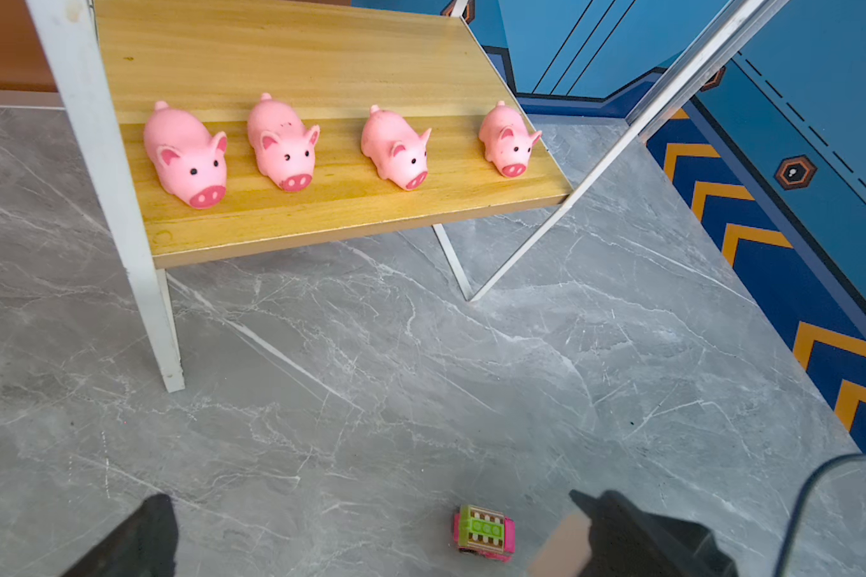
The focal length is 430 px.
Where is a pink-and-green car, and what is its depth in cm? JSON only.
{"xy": [481, 528], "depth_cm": 30.9}
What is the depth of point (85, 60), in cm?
11.4
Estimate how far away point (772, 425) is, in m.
0.500
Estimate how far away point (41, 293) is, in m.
0.322
